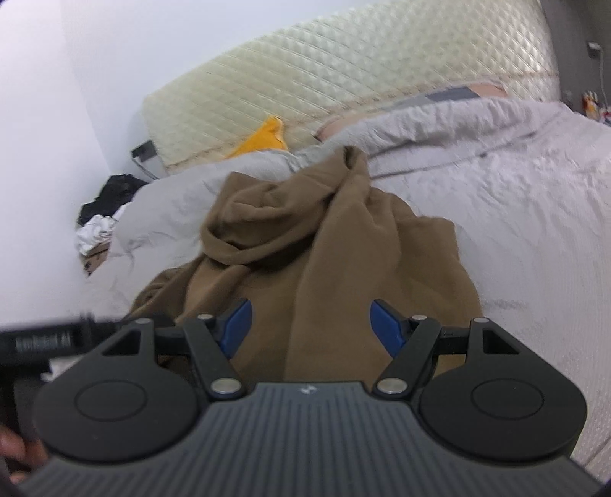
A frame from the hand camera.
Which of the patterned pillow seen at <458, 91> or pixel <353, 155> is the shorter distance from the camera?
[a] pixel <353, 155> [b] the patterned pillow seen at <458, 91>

[a] pixel <353, 155>

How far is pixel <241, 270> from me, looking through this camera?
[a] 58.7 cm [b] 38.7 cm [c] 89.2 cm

[b] 38.7 cm

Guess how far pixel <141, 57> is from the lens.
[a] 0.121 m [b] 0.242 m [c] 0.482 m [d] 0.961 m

[d] 0.961 m

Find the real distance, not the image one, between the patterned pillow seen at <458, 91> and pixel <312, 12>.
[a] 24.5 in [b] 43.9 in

[a] 24.5 in

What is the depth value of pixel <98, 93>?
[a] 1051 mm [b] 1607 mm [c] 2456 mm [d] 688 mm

[a] 1051 mm

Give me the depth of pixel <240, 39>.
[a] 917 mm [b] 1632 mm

[a] 917 mm

